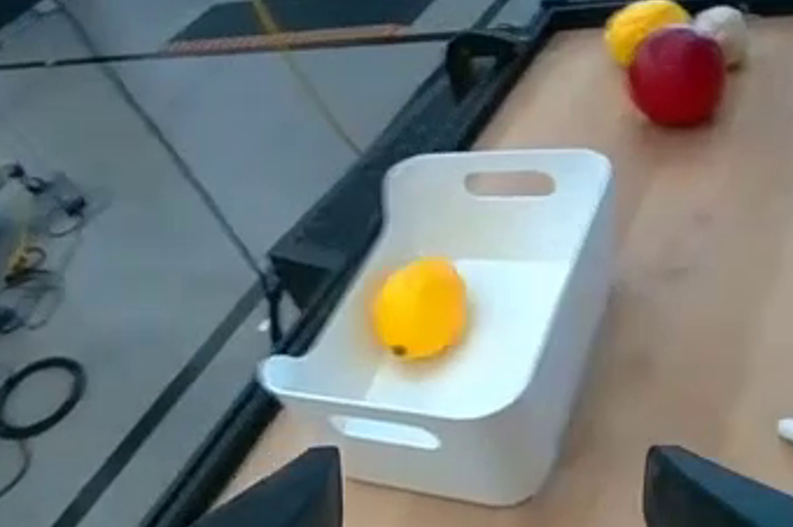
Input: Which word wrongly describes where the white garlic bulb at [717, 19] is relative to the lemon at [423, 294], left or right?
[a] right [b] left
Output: b
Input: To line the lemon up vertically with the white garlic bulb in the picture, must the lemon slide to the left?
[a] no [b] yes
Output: a
